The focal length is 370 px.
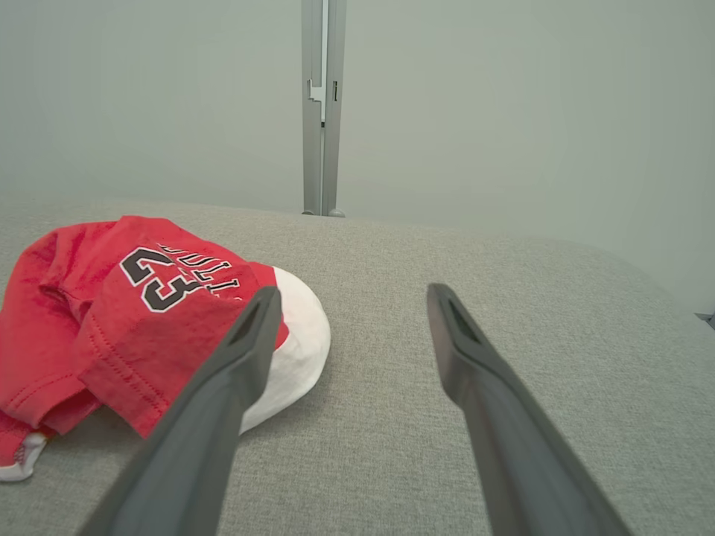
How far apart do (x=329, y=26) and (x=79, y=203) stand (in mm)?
513

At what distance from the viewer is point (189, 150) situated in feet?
2.523

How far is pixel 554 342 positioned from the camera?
0.984 ft

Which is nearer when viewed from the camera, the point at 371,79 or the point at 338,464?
the point at 338,464

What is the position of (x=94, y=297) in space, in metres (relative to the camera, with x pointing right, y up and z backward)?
(-0.137, -0.015, -0.182)

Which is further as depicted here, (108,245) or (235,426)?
(108,245)

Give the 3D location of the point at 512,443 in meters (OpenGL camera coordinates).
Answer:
(0.026, -0.030, -0.063)

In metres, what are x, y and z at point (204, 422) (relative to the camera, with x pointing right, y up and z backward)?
(-0.028, -0.028, -0.065)

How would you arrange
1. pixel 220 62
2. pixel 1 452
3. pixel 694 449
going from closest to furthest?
pixel 1 452 < pixel 694 449 < pixel 220 62

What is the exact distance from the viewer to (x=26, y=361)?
6.90 inches

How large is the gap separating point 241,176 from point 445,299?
0.778 m

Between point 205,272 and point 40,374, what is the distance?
0.310 feet

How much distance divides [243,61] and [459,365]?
765 millimetres

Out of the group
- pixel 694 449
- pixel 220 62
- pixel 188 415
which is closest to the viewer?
pixel 188 415

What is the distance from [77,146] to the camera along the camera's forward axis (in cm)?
77.6

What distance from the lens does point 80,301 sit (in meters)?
0.180

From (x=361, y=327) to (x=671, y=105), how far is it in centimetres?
77.7

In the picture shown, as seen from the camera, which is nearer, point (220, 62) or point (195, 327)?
point (195, 327)

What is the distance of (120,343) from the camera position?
0.158m

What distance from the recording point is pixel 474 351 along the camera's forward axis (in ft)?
0.265

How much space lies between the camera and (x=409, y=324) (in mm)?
297

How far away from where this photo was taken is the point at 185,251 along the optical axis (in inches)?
8.11

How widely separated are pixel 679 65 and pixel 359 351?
2.622 ft
